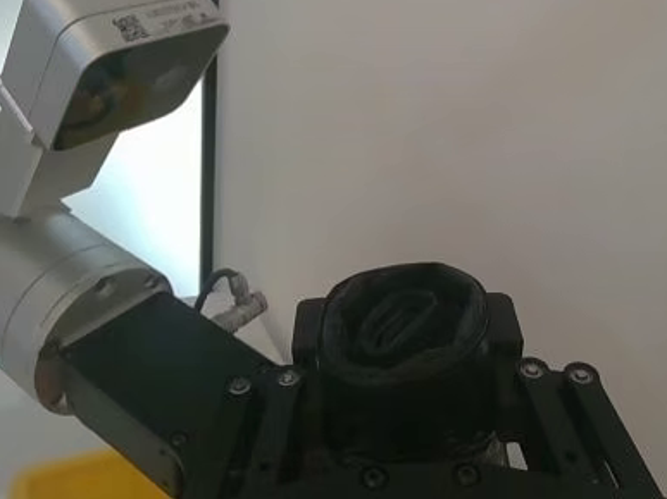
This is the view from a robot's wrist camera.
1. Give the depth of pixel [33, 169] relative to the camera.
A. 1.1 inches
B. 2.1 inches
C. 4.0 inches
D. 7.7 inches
D
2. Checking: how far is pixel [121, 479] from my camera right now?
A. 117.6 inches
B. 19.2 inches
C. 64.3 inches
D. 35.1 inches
B
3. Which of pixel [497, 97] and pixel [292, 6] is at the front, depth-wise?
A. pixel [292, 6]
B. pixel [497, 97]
B
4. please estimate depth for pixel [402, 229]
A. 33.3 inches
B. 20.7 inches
B
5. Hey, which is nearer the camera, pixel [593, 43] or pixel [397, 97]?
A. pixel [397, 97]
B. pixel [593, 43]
B
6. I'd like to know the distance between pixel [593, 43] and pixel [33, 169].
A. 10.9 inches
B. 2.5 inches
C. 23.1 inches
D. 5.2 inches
A
